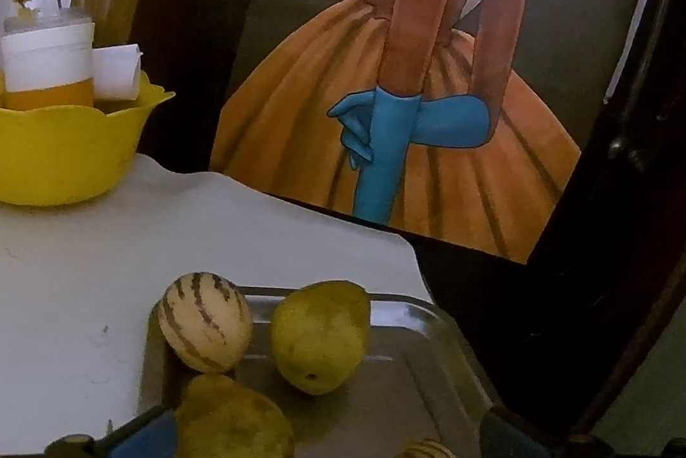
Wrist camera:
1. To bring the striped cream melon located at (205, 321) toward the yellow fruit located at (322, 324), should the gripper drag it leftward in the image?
no
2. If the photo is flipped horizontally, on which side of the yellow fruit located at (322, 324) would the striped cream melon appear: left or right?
right
